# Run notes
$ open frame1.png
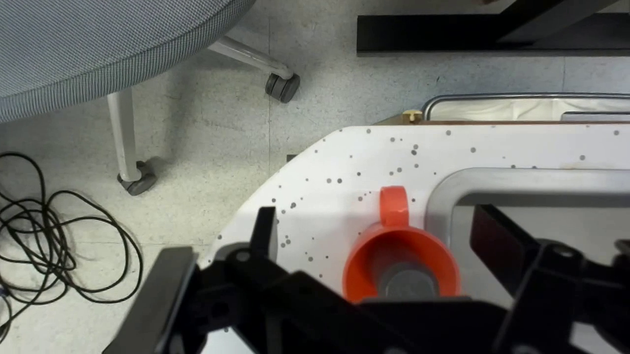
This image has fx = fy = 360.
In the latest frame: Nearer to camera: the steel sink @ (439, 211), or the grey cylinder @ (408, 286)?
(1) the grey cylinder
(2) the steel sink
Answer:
(1) the grey cylinder
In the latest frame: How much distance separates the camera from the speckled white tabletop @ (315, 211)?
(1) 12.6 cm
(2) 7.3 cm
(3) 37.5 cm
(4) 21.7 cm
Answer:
(4) 21.7 cm
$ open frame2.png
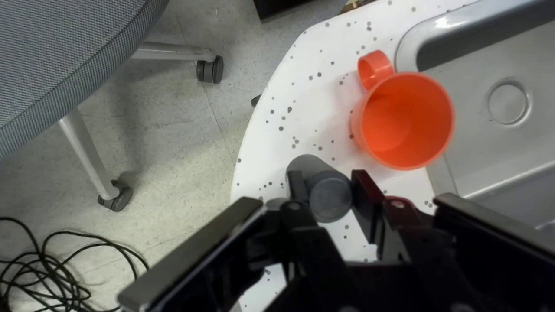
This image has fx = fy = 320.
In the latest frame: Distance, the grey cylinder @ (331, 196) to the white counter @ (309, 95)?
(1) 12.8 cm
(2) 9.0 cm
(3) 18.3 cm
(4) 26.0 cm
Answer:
(2) 9.0 cm
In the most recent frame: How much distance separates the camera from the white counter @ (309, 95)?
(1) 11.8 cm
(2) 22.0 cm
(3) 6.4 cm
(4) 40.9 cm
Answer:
(2) 22.0 cm
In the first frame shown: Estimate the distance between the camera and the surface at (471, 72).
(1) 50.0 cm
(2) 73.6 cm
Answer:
(2) 73.6 cm
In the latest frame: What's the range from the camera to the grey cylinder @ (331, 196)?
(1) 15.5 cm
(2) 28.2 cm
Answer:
(1) 15.5 cm
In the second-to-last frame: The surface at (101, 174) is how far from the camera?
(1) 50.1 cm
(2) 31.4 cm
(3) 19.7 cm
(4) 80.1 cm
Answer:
(4) 80.1 cm
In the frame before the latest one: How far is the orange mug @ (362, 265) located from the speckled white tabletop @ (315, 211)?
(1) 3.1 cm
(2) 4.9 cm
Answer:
(2) 4.9 cm
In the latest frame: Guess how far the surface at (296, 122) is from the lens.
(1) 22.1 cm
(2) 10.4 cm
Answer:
(1) 22.1 cm
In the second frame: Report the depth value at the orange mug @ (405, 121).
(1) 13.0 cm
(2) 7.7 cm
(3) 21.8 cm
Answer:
(3) 21.8 cm
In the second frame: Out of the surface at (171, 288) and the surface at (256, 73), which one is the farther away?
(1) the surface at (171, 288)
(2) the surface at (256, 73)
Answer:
(2) the surface at (256, 73)
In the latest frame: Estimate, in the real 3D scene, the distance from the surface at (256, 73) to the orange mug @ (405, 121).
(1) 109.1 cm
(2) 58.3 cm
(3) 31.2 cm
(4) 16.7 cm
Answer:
(2) 58.3 cm
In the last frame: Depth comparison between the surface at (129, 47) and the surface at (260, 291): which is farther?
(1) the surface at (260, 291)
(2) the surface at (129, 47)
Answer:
(2) the surface at (129, 47)
